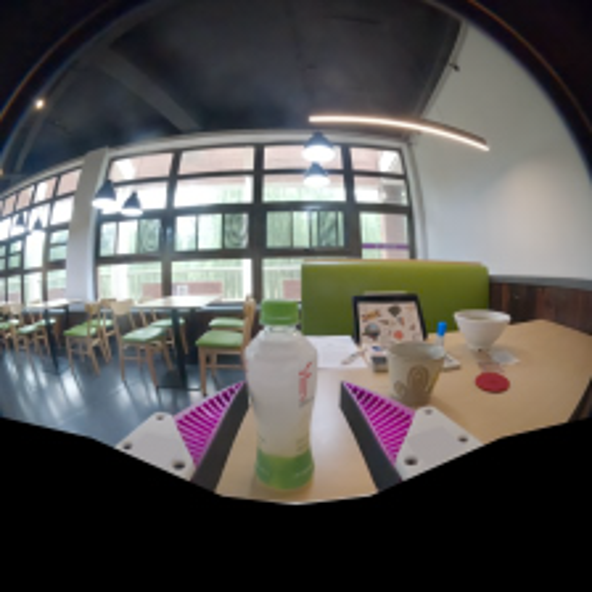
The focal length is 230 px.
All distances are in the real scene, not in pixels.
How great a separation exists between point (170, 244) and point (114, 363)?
1.86 metres

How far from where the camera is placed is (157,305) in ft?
6.24

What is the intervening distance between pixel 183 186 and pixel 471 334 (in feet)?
12.24

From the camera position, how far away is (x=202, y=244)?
3105mm

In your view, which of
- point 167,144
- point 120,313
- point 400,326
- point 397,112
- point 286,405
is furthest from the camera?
point 167,144

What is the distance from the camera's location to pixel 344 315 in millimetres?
1303

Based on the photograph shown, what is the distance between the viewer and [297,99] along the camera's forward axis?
2123 millimetres

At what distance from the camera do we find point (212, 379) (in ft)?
6.94

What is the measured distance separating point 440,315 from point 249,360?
1410mm

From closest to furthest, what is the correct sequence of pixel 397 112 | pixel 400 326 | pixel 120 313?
pixel 400 326
pixel 120 313
pixel 397 112

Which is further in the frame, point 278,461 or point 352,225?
point 352,225

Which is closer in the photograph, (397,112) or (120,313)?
(120,313)

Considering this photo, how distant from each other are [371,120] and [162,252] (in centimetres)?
311.7

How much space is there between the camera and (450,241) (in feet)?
7.16

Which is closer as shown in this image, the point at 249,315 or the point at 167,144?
the point at 249,315

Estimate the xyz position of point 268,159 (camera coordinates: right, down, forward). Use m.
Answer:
(-0.426, -2.053, 3.072)

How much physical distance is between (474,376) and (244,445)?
1.504 feet

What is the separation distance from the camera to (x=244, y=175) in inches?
120.35

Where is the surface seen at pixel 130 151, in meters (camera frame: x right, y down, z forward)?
(-2.667, -2.306, 2.383)

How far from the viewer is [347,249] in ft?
10.51

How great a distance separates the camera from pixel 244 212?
10.240 feet

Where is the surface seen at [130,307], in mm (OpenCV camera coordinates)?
(-1618, 125, 1832)

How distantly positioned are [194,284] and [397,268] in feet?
9.32
